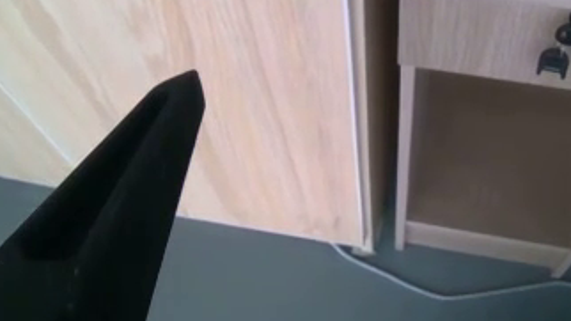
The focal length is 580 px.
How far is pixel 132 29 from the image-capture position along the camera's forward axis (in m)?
0.567

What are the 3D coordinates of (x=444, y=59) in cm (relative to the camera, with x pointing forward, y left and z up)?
(49.4, -13.8, 8.8)

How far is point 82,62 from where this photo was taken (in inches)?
25.53

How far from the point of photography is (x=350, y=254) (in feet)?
3.364

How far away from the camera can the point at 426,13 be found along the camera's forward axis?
1.476 feet

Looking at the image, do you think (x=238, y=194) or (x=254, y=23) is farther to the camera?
(x=238, y=194)

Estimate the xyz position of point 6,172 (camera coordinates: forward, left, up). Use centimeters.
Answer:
(109.6, 47.6, -1.8)

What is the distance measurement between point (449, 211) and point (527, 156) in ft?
0.531

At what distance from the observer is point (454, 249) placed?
0.989 meters

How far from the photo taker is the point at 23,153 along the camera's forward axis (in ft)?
3.194

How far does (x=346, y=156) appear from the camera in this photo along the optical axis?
0.686 meters

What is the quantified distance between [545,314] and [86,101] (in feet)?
2.492

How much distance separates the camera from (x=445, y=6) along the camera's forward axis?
0.436 m

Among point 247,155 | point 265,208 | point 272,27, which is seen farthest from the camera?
point 265,208

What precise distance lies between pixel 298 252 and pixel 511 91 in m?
0.462

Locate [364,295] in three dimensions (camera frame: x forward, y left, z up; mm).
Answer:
(990, -133, -224)

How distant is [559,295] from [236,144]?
606 millimetres

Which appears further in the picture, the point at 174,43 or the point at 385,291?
the point at 385,291

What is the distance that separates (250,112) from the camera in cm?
64.9

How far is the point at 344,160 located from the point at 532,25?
0.312 m

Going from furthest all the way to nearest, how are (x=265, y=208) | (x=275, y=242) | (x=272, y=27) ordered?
(x=275, y=242) → (x=265, y=208) → (x=272, y=27)

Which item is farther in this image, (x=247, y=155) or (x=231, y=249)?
(x=231, y=249)

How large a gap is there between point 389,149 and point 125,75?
36.3cm
